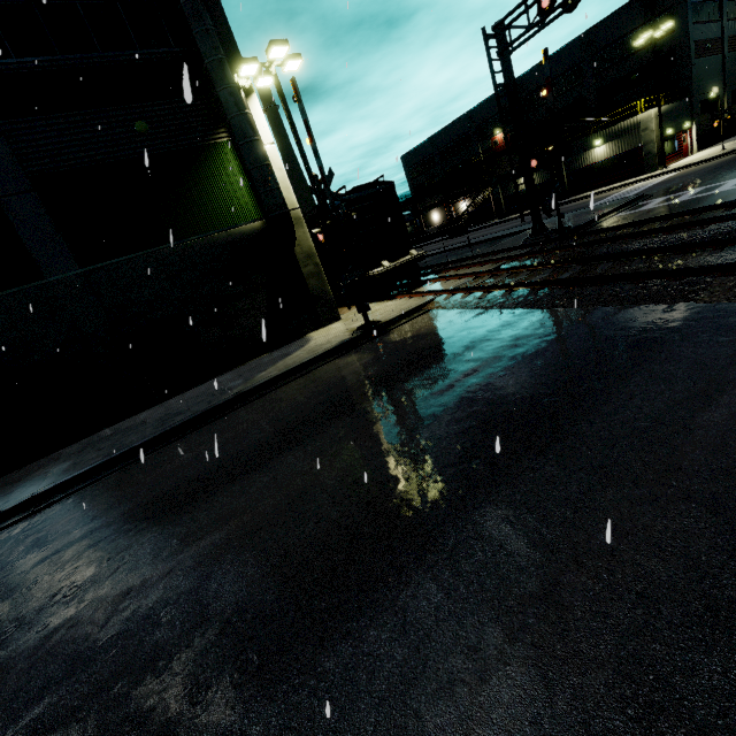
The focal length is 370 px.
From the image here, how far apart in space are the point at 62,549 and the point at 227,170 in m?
13.0

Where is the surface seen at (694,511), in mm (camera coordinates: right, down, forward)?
(2689, 1181, 3035)

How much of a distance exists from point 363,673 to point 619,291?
8.69m

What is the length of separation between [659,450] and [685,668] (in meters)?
2.14

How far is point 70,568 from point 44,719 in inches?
107

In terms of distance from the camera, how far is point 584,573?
113 inches

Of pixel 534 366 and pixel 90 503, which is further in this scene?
pixel 90 503

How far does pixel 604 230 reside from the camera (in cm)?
1421

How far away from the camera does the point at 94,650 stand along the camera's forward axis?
12.7 feet

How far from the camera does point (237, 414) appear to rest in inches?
385

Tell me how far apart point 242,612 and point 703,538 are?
408 cm

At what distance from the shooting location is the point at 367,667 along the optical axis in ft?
9.14

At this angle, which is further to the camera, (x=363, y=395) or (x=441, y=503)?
(x=363, y=395)

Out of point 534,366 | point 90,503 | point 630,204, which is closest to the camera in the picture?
point 534,366

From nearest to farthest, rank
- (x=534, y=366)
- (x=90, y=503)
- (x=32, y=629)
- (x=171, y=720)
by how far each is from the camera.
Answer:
(x=171, y=720), (x=32, y=629), (x=534, y=366), (x=90, y=503)

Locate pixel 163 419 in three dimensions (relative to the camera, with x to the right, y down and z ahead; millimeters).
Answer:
(-6089, 1526, 10977)

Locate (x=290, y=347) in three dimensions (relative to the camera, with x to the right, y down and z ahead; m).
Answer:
(-3.08, -0.80, 14.59)

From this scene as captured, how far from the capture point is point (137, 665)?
11.6 ft

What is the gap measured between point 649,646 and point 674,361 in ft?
13.6

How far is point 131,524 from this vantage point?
616cm

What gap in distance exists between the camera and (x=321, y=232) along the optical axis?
40.6ft

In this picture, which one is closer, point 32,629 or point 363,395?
point 32,629

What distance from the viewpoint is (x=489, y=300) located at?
11242mm
